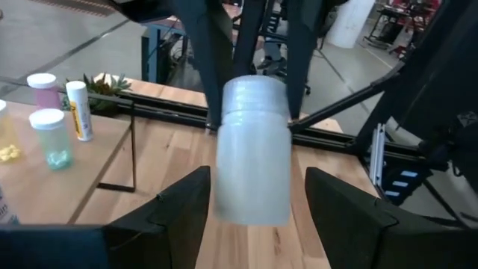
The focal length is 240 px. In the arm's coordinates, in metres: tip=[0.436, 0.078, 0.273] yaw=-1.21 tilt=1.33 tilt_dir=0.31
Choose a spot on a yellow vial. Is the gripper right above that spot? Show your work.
Yellow vial: at (9, 141)
Spot straight below the gripper: (263, 178)
Offset right in the picture ≈ -0.234 m
Offset up in the picture ≈ 0.122 m
Picture right, in the arm's axes = (cos(yaw), sin(yaw)) = (cos(-1.21), sin(-1.21)) = (0.353, -0.936)
Picture up, in the arm's axes = (-sin(yaw), cos(yaw)) = (0.936, 0.353)
Move = offset right * picture right + offset up * picture up = -0.234 * (0.353, -0.936) + 0.122 * (0.936, 0.353) = (0.032, 0.262) m
New position = tip + move = (0.436, 0.078) + (0.032, 0.262) = (0.468, 0.340) m
Length of the move = sqrt(0.032^2 + 0.262^2) = 0.264 m
Lined up (within 0.02 m)? 0.264 >= 0.02, so no
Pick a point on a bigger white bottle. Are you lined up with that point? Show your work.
Bigger white bottle: at (255, 145)
Spot straight below the gripper: (263, 178)
Offset right in the picture ≈ -0.008 m
Offset up in the picture ≈ -0.001 m
Picture right, in the arm's axes = (cos(yaw), sin(yaw)) = (cos(-1.21), sin(-1.21)) = (0.353, -0.936)
Picture up, in the arm's axes = (-sin(yaw), cos(yaw)) = (0.936, 0.353)
Move = offset right * picture right + offset up * picture up = -0.008 * (0.353, -0.936) + (-0.001) * (0.936, 0.353) = (-0.004, 0.007) m
New position = tip + move = (0.436, 0.078) + (-0.004, 0.007) = (0.432, 0.085) m
Length of the move = sqrt((-0.004)^2 + 0.007^2) = 0.008 m
Lined up (within 0.02 m)? 0.008 < 0.02, so yes
